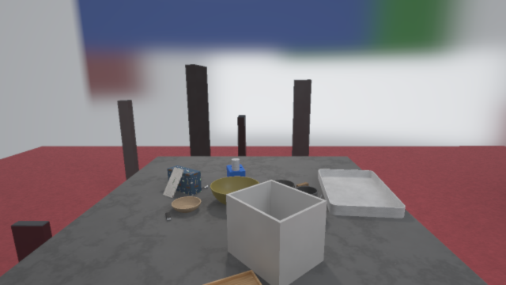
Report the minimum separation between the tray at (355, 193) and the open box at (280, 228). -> approximately 0.220 m
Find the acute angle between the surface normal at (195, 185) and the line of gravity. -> approximately 90°
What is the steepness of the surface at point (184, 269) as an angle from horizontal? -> approximately 0°
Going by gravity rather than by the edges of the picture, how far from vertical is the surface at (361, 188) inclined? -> approximately 90°
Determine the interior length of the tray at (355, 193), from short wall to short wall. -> approximately 0.364 m
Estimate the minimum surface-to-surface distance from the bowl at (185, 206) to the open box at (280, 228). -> approximately 0.240 m
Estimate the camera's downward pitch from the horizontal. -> approximately 13°
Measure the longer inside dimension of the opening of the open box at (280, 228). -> approximately 0.172 m
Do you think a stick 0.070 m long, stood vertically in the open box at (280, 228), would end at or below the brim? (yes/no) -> yes
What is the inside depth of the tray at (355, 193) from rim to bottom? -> approximately 0.033 m
